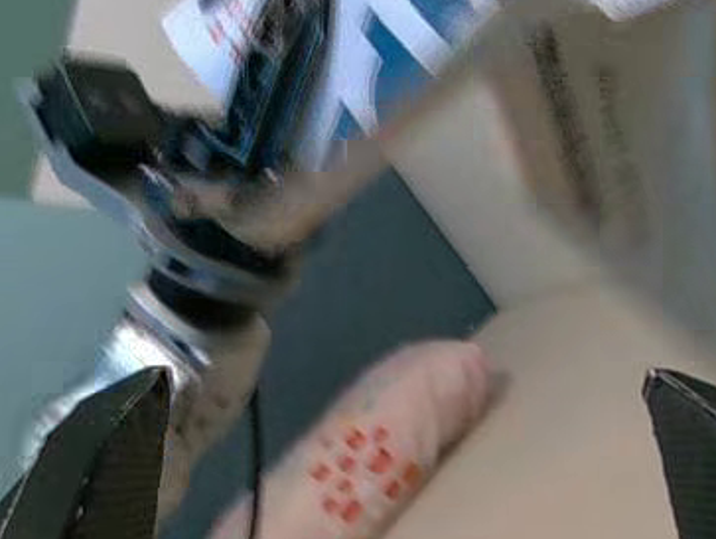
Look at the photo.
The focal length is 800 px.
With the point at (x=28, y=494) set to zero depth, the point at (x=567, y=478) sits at 0.745 m.
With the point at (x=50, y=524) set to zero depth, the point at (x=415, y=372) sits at 0.871 m.
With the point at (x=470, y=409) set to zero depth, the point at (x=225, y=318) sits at -0.647 m.
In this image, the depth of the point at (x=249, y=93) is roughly 0.225 m.
